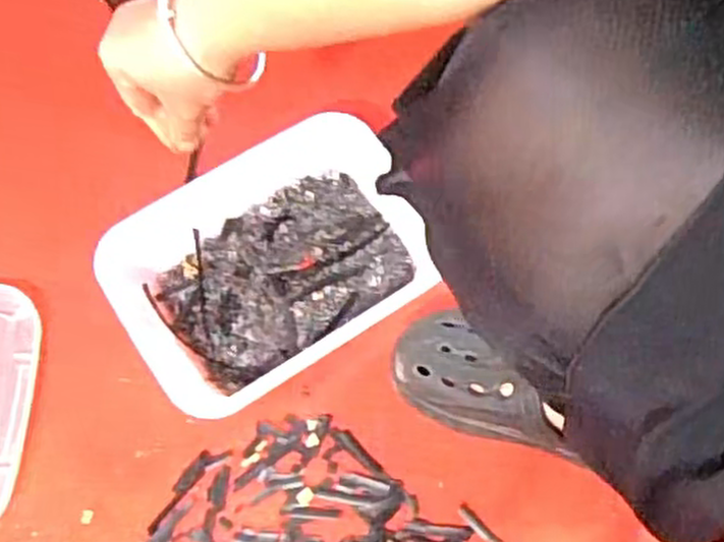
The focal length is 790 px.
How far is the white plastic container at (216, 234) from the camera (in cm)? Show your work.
Edges: (116, 319), (389, 154)
Actual span ≈ 31.1 cm
Span in pixels = √((389 − 116)² + (319 − 154)²) = 319 px
Distance from the camera = focal length × actual span ÷ span in pixels = 790 × 31.1 ÷ 319 = 77.0 cm
